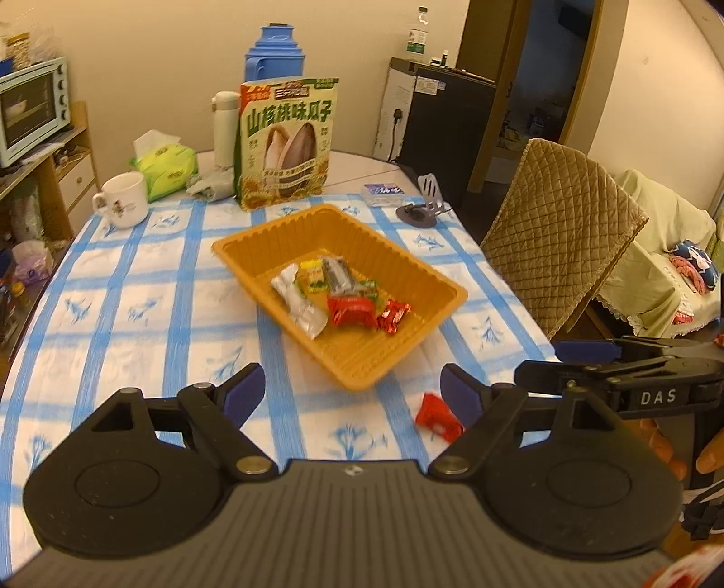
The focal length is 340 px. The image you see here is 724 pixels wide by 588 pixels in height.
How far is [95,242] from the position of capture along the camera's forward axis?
484 mm

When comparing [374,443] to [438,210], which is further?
[438,210]

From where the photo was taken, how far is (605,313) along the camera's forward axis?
163.8 centimetres

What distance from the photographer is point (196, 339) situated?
1.241 feet

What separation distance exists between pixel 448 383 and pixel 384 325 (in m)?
0.30

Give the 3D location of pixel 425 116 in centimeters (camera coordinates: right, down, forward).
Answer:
(23.2, -54.2, 96.8)

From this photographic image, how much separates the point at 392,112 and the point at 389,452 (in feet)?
3.66

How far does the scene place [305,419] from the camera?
32.7cm

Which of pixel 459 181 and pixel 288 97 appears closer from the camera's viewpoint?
pixel 288 97

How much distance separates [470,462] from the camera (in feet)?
0.20

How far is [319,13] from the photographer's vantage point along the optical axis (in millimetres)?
916

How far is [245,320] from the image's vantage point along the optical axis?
1.361 feet

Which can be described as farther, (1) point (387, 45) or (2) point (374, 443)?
(1) point (387, 45)

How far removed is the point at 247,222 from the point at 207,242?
0.09 meters

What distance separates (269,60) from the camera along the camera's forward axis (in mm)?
531

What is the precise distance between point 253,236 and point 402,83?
0.88 metres

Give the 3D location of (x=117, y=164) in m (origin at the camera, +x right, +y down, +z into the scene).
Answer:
(-0.996, -0.514, 1.108)

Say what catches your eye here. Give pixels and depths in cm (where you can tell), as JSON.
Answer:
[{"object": "blue-checked tablecloth", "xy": [136, 290], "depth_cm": 41.8}, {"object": "ribbed orange plastic tray", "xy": [362, 367]}]
